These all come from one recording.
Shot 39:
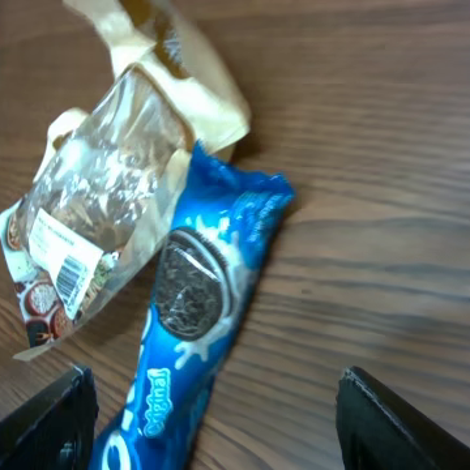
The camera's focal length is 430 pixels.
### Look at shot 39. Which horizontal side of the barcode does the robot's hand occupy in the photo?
Right.

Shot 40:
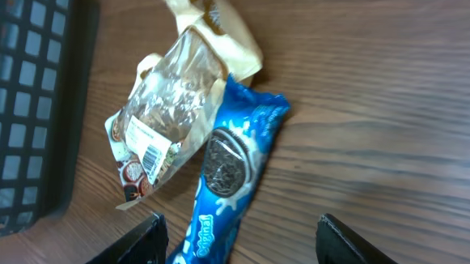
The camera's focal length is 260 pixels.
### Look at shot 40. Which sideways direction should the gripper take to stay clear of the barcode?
Right.

